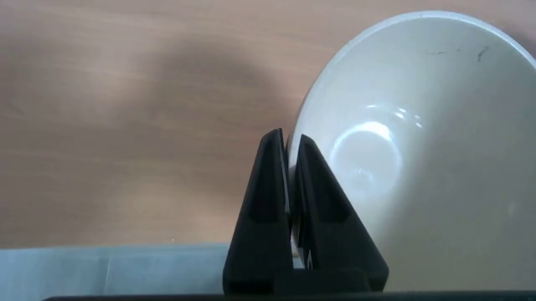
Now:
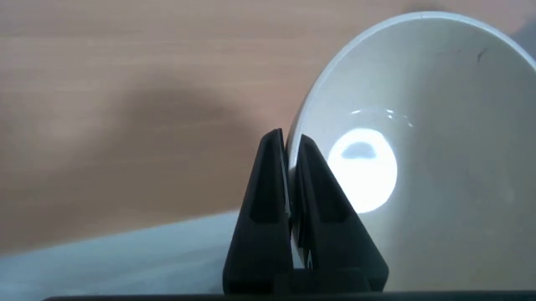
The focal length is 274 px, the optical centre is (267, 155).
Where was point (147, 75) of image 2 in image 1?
[203, 73]
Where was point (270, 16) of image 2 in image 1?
[345, 21]
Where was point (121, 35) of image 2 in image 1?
[181, 21]
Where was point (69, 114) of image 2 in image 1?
[114, 106]
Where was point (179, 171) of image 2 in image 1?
[222, 193]
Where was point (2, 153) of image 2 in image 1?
[38, 142]
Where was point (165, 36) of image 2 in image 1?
[228, 29]
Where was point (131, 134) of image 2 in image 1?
[177, 140]
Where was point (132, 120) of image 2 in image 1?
[180, 124]
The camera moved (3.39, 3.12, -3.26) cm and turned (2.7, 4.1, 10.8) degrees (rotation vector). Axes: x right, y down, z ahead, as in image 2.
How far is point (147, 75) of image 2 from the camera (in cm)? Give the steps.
In image 1: (203, 73)
Lens distortion: small
With the camera's turn undone = (203, 73) rotated by (-2.7, -4.1, -10.8) degrees = (170, 101)
Parallax in y = 101 − 75 = 26 px
Pixels from centre = 101 − 155 = -54 px
Depth = (focal length × move down − pixels from centre × move ahead) ÷ parallax = (274 × 3.12 − (-54) × (-3.26)) ÷ 26 = (854.88 − 176.04) ÷ 26 = 678.84 ÷ 26 = 26.1 cm
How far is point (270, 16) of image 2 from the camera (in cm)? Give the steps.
In image 1: (345, 21)
Lens distortion: small
With the camera's turn undone = (345, 21) rotated by (-2.7, -4.1, -10.8) degrees = (299, 28)
Parallax in x = 299 − 270 = 29 px
Pixels from centre = 299 − 267 = 32 px
Depth = (focal length × move right − pixels from centre × move ahead) ÷ parallax = (274 × 3.39 − 32 × (-3.26)) ÷ 29 = (928.86 − (-104.32)) ÷ 29 = 1033.18 ÷ 29 = 35.6 cm
